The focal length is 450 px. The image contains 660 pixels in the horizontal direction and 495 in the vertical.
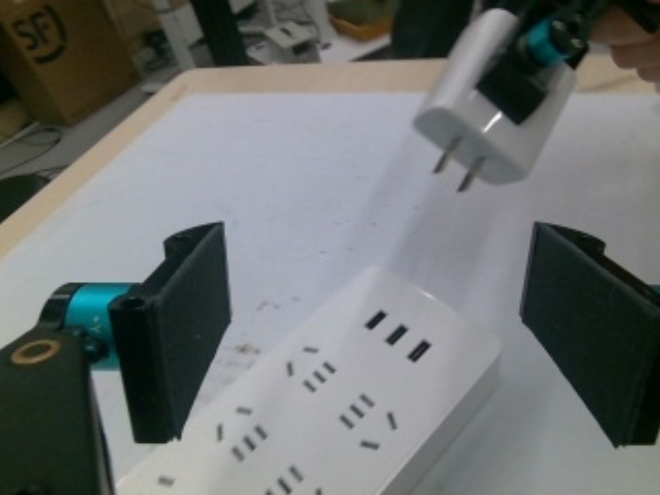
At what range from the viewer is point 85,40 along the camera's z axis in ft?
7.508

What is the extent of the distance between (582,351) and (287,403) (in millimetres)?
147

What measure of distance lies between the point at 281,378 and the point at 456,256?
0.456ft

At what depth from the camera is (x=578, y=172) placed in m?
0.321

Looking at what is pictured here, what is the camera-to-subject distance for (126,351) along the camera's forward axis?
2.83 inches

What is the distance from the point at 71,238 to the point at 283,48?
5.888 feet

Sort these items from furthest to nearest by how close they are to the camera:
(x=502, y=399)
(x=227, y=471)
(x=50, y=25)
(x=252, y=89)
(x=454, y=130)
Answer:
(x=50, y=25), (x=252, y=89), (x=502, y=399), (x=227, y=471), (x=454, y=130)

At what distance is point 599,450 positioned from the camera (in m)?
0.193

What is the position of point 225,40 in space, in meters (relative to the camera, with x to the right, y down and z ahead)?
(-0.313, -0.624, 1.345)

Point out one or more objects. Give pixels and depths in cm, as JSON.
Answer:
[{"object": "white plastic rectangular power strip", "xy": [343, 403], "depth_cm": 20.0}, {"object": "white plastic two-pin wall charger", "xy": [491, 114], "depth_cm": 16.1}, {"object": "white sheet", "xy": [312, 174], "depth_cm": 38.3}, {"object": "brown cardboard box", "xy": [54, 54], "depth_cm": 216.6}, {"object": "light wooden tabletop", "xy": [31, 219], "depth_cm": 44.3}]

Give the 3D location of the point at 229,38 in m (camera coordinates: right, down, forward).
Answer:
(-0.300, -0.630, 1.345)

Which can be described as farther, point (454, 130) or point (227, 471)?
point (227, 471)

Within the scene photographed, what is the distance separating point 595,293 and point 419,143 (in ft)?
1.050

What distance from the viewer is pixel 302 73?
0.581 meters

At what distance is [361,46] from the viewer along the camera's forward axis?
2.027 m

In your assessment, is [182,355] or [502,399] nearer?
[182,355]

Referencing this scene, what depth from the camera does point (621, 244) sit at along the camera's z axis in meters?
0.268

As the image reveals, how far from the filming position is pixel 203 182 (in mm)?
408
